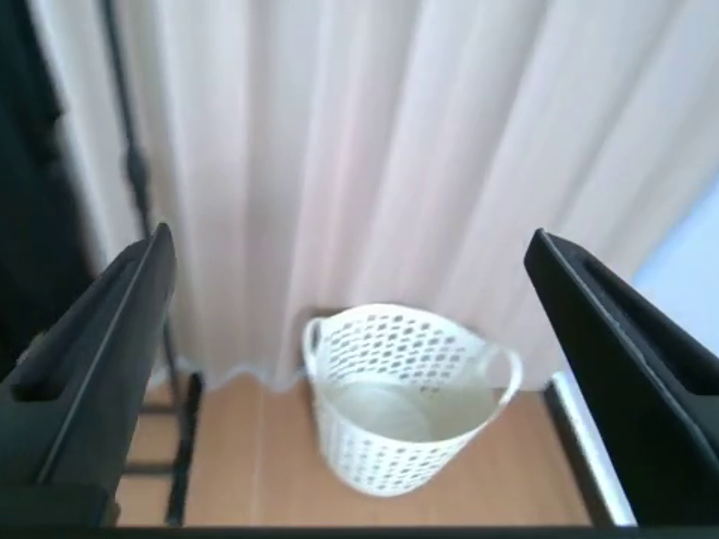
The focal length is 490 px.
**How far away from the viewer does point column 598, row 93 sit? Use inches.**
33.4 inches

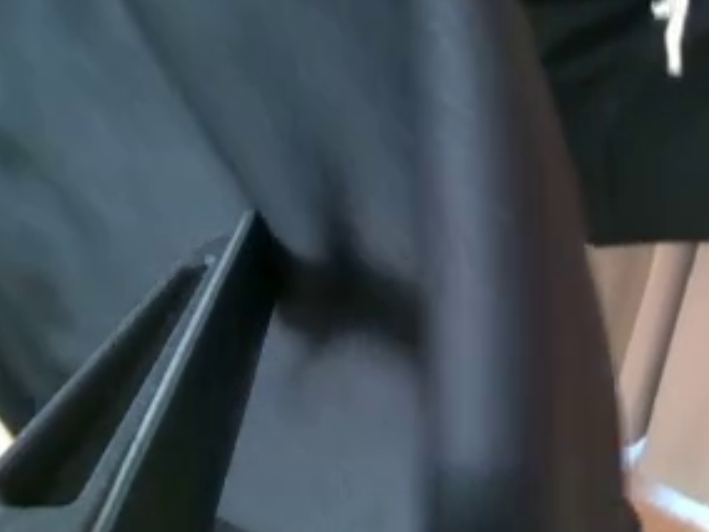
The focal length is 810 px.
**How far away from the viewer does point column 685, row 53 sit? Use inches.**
21.9 inches

